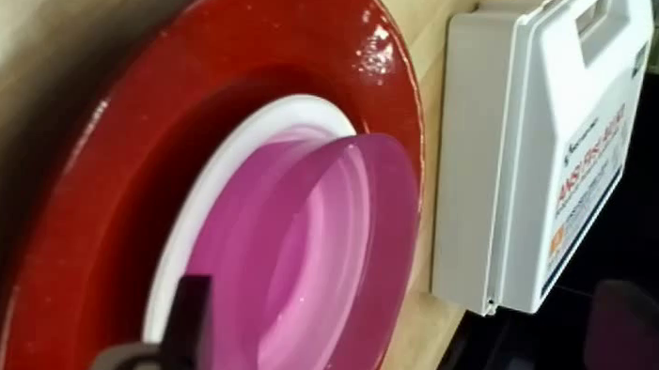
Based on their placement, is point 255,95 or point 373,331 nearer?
point 255,95

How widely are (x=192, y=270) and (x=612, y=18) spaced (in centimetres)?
41.5

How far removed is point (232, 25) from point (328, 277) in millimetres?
151

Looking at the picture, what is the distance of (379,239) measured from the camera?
346mm

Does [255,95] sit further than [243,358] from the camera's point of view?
Yes

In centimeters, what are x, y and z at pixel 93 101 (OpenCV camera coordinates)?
(-6.0, -2.1, 17.4)

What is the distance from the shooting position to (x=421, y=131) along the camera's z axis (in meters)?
0.350

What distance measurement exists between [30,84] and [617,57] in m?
0.432

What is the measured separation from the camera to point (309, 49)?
0.263m

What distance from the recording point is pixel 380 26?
0.953ft

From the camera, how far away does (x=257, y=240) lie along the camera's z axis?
8.83 inches

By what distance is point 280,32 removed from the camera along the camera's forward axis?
0.796 ft

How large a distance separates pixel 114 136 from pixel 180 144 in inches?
1.50

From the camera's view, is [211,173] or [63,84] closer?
[63,84]

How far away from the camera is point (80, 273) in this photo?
18.7cm

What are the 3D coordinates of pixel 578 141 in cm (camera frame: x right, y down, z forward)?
(15.8, -2.7, 45.7)

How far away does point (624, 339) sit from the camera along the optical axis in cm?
14.8

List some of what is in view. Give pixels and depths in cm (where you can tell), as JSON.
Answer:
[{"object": "small white plate", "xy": [173, 266]}, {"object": "larger red plate", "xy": [276, 13], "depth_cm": 23.5}, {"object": "pink bowl", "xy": [323, 285], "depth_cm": 33.0}]
